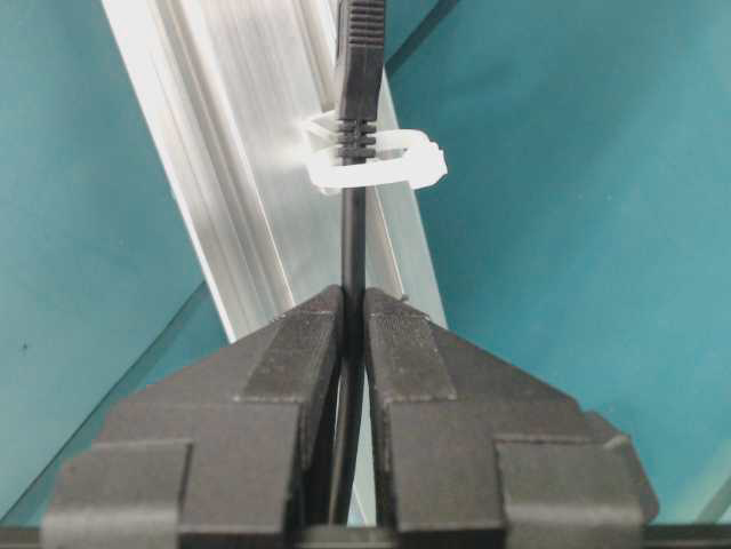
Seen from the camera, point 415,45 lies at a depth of 21.9 centimeters.
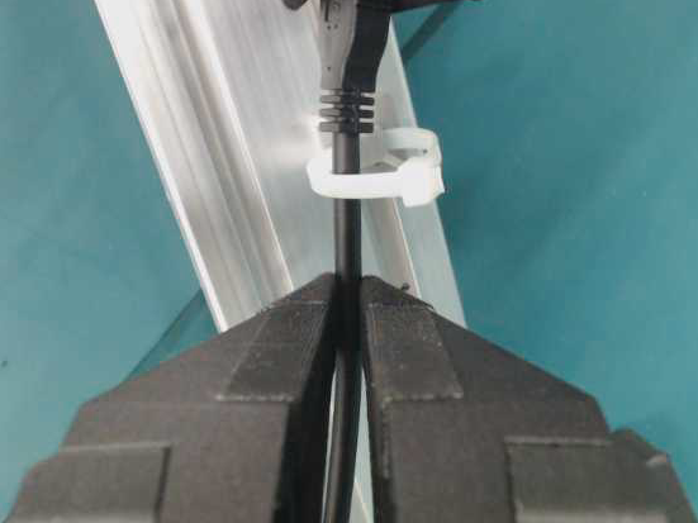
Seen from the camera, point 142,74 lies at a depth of 17.6 centimeters.
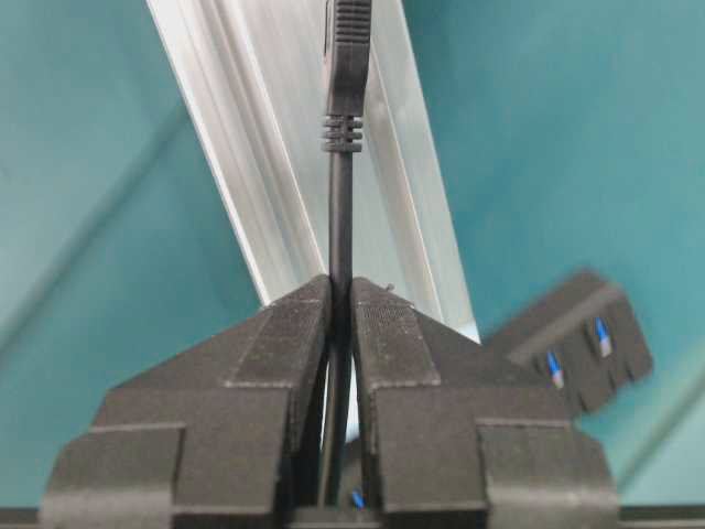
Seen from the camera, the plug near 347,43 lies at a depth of 14.4 centimeters.
